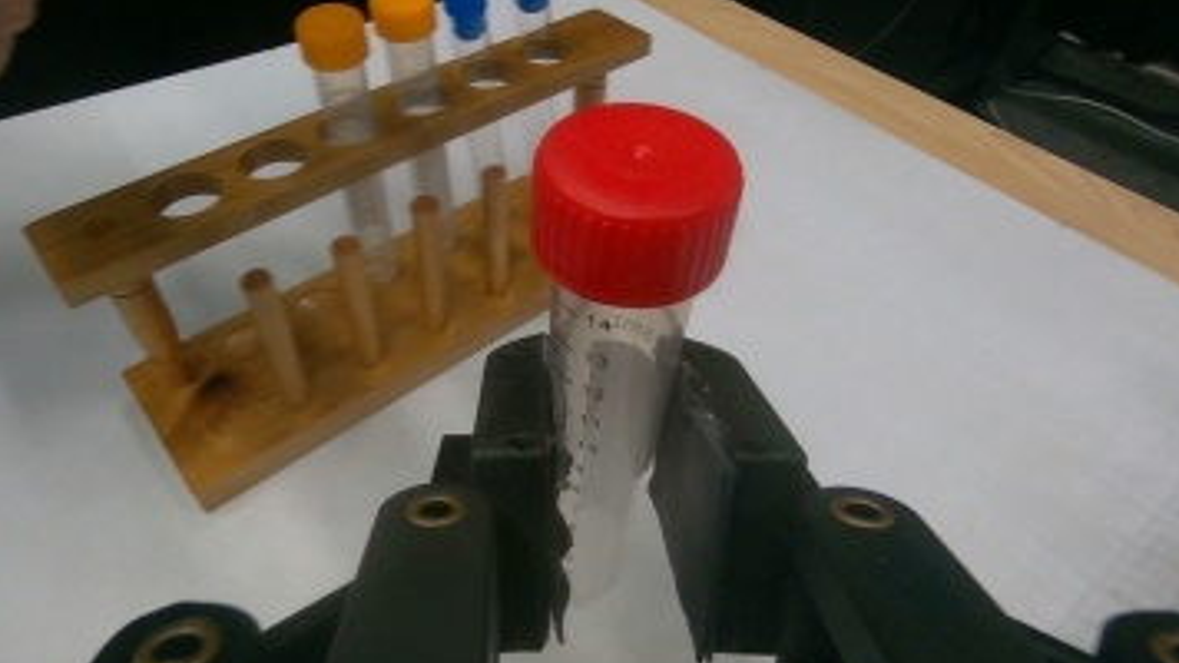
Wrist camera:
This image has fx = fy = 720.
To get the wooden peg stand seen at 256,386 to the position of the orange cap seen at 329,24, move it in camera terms 4.1 cm to the right, 11.0 cm up and 5.0 cm back.
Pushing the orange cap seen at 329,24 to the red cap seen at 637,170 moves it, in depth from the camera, closer
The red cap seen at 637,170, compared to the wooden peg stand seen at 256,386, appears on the right side in the image.
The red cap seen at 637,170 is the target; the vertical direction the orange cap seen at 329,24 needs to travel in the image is down.
